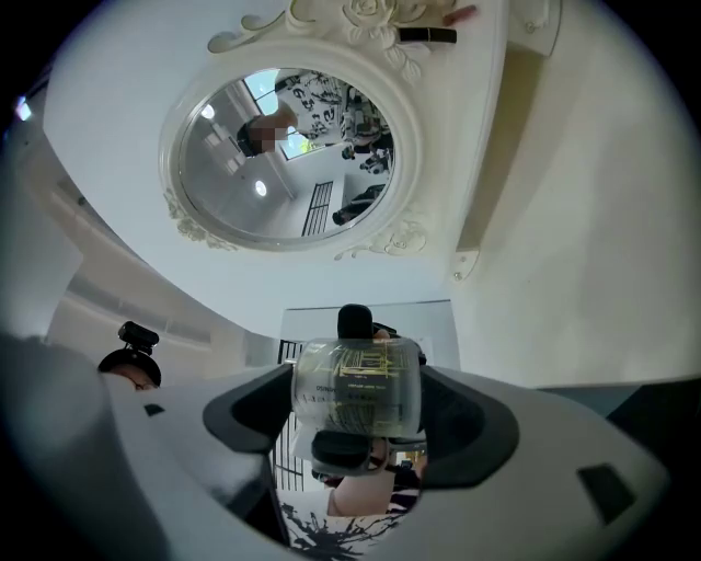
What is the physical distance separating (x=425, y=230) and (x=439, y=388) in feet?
1.476

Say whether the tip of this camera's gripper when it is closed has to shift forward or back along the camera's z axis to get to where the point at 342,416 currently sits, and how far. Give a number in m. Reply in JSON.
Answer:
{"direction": "back", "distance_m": 0.023}

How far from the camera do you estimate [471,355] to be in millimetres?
431

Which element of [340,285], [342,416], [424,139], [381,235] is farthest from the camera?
[340,285]

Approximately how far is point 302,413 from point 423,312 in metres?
1.127

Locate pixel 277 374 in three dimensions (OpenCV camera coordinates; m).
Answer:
(-0.044, 0.054, 0.085)

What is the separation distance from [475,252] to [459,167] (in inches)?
8.43

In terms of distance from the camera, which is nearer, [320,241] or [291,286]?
[320,241]

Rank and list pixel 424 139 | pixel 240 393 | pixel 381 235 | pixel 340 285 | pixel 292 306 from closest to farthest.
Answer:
pixel 240 393 → pixel 424 139 → pixel 381 235 → pixel 340 285 → pixel 292 306

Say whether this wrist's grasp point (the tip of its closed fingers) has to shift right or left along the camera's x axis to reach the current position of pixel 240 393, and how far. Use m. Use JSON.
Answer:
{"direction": "left", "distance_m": 0.044}

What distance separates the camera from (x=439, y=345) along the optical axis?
38.19 inches

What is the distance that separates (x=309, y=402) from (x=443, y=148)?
406 mm

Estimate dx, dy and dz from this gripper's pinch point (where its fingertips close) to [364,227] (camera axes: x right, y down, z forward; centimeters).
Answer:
(4.0, -20.3, 33.3)

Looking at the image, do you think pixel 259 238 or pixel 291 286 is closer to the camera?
pixel 259 238

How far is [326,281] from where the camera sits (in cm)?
77.5

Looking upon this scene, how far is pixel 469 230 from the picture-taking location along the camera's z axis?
33.0cm

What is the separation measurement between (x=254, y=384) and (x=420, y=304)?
1.167m

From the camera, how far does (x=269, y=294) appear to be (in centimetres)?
95.8

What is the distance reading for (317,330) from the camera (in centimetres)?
121.5

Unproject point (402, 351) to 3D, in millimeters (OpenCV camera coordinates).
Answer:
(31, 43, 97)

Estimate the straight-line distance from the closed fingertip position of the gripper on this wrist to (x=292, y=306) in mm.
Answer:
1197

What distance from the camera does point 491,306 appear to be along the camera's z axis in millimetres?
337

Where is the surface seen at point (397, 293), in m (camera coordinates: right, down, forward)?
(0.259, 0.064, 0.938)

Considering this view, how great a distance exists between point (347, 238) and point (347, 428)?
460 mm

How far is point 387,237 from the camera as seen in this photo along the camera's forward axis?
0.473 m

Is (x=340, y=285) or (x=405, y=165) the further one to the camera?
(x=340, y=285)

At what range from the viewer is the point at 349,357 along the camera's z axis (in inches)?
3.79
